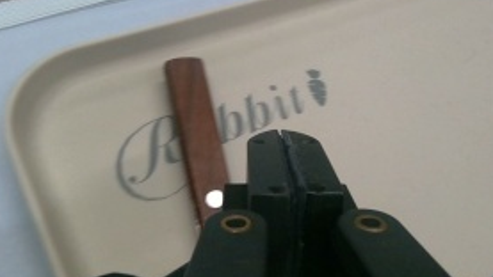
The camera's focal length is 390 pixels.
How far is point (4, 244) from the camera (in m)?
0.125
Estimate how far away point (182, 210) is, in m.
0.140
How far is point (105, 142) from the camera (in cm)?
14.5
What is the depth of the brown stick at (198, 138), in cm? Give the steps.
Real size ≈ 1.5 cm
Edge pixels: (180, 143), (220, 134)
Size in pixels = √((220 - 180)² + (143 - 134)²) = 41 px
Distance from the camera = focal length × real size / size in pixels = 390 × 1.5 / 41 = 14.3 cm
